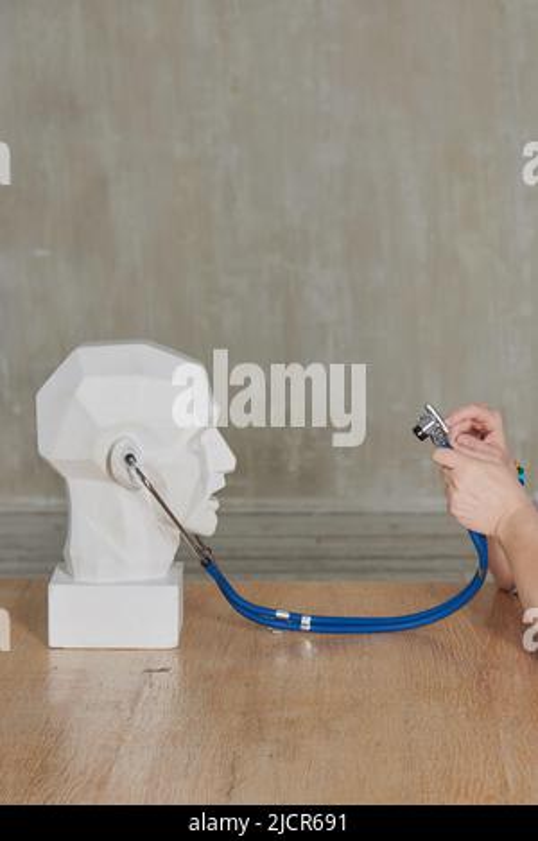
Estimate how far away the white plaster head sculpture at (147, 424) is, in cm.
199.3
